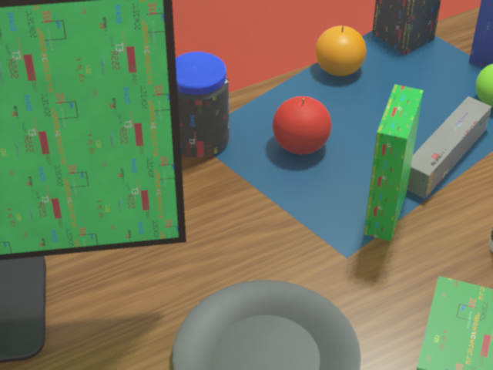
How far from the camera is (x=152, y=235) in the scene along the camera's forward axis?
1151 millimetres

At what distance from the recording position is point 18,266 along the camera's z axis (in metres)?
1.246

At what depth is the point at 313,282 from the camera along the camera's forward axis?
1.242 metres

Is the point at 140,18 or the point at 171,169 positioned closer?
the point at 140,18

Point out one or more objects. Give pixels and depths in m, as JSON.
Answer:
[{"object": "box", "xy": [392, 161], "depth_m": 1.195}]

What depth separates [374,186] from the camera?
1.234 metres

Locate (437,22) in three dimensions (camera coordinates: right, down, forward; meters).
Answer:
(0.307, -0.261, 1.583)

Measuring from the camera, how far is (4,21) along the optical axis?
0.920 metres

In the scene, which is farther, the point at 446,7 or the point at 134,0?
the point at 446,7

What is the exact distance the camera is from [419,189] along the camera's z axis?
1342 mm

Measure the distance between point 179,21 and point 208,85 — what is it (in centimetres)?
195.0

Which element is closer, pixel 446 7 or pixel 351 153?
pixel 351 153

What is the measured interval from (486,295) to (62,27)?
1.974 feet

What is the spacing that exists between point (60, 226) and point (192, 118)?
0.298 metres

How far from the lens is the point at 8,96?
0.982 metres

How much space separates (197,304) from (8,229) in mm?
246

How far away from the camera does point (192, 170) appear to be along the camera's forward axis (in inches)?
54.54

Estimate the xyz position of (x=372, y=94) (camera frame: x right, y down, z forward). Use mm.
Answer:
(193, -138, 1506)
